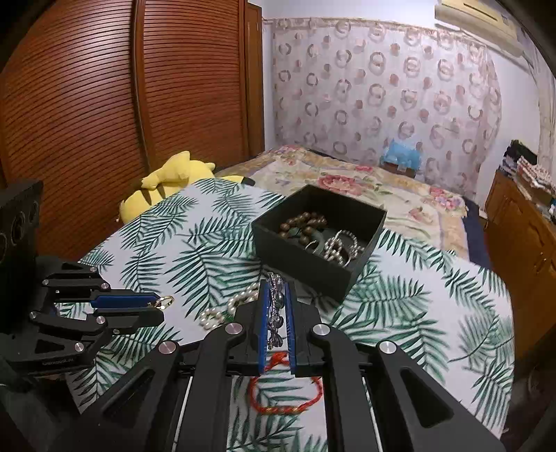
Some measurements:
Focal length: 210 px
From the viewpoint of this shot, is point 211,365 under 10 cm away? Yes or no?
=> yes
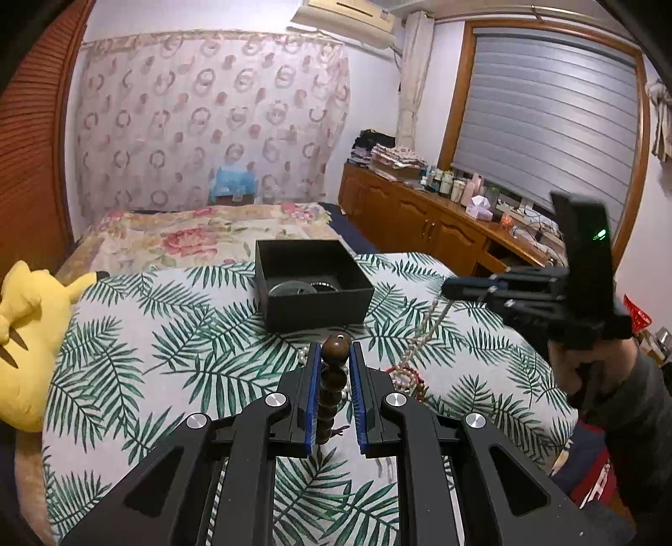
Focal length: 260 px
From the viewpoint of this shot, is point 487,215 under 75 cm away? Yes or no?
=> no
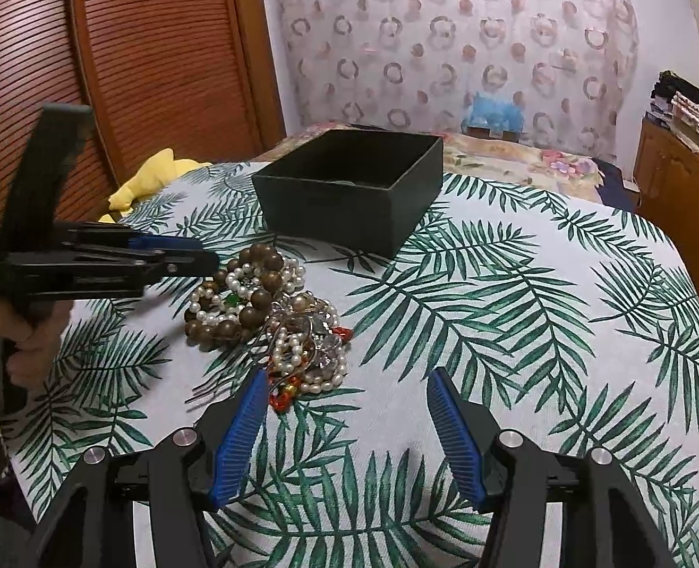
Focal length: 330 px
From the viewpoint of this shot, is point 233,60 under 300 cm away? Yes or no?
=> yes
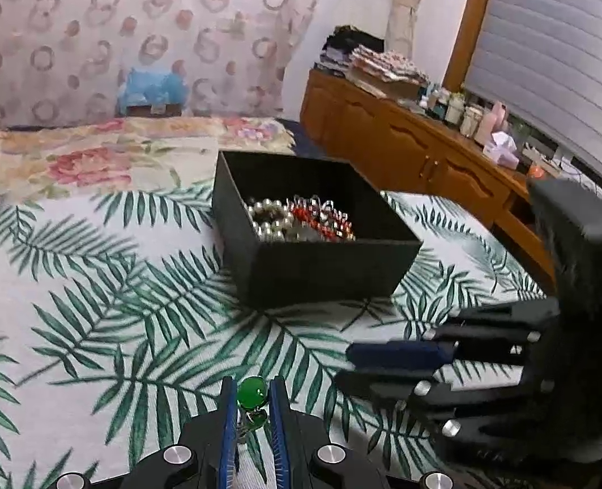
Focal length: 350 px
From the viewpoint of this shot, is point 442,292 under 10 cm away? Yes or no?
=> no
